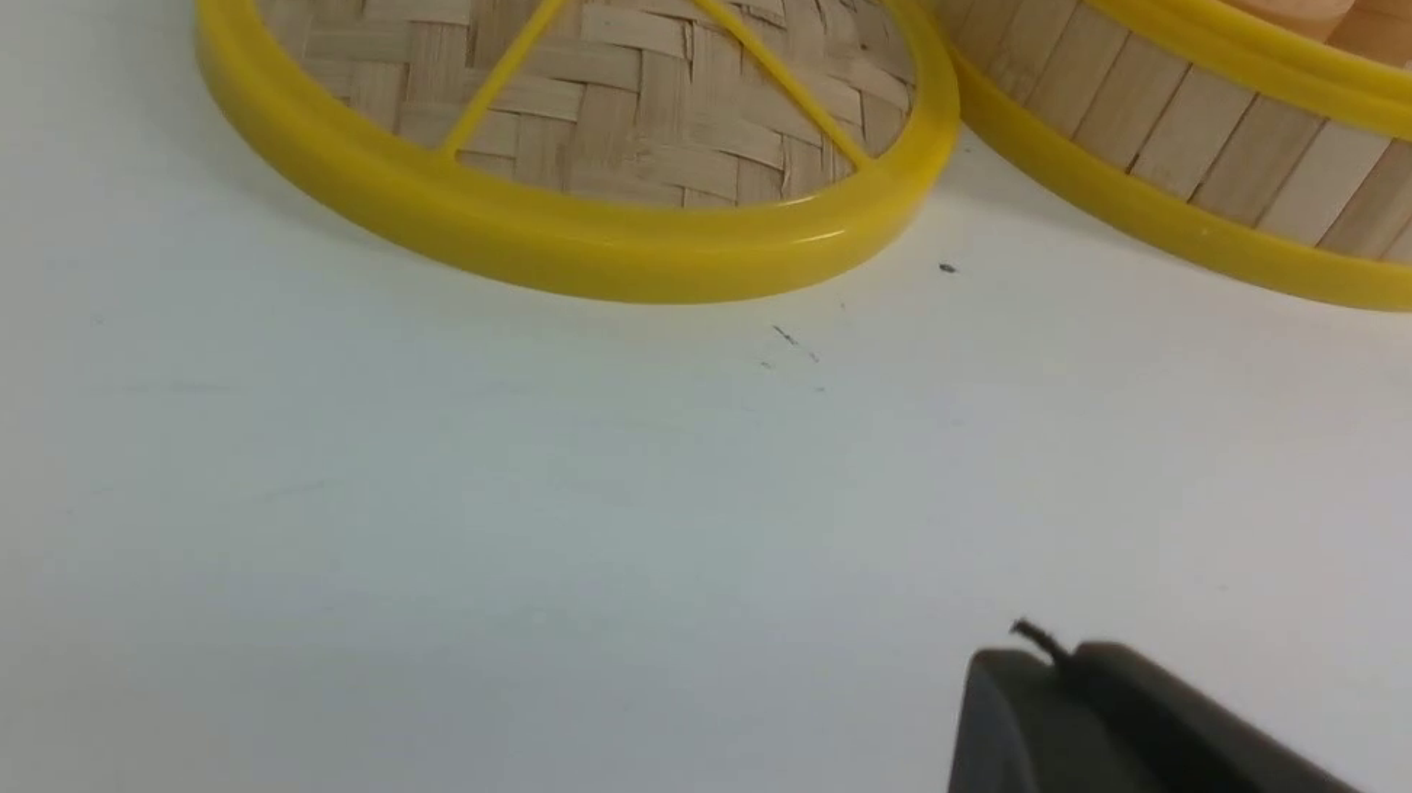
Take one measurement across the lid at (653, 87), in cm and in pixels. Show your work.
True span ≈ 21.0 cm
Endpoints: (212, 87), (953, 87)
Span in the image = 953 - 212 = 741 px
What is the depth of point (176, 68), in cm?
35.2
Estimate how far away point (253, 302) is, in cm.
29.3
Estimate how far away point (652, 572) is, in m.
0.259
